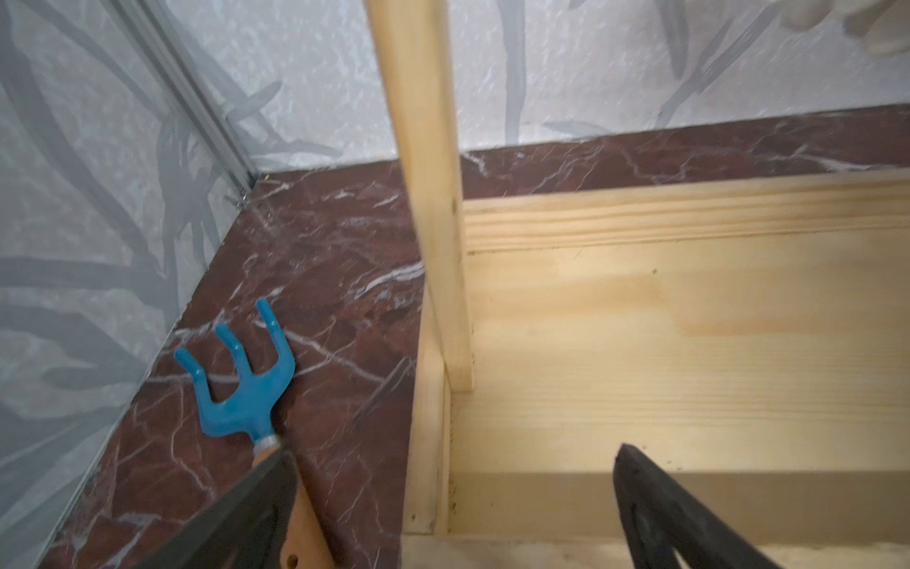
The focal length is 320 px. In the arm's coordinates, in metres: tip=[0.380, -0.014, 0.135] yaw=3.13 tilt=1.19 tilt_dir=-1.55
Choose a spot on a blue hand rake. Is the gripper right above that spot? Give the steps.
Blue hand rake: pixel (245, 386)
Where the gripper would land: (470, 519)
Gap right in the picture ≈ -0.167 m
Gap up in the picture ≈ 0.079 m
Picture right, in the arm's axes = (cos(yaw), sin(yaw)) = (cos(3.13), sin(3.13)) = (-1.000, 0.012)
Picture up, in the arm's axes = (-sin(yaw), cos(yaw)) = (-0.012, -1.000)
Move = gap right * picture right + gap up * picture up = -0.167 * (-1.000, 0.012) + 0.079 * (-0.012, -1.000) = (0.166, -0.081) m
New position = tip + move = (0.380, -0.014) + (0.166, -0.081) = (0.546, -0.095) m
Length of the move = sqrt(0.166^2 + (-0.081)^2) = 0.185 m
Lined up (within 0.02 m)? 0.185 >= 0.02, so no
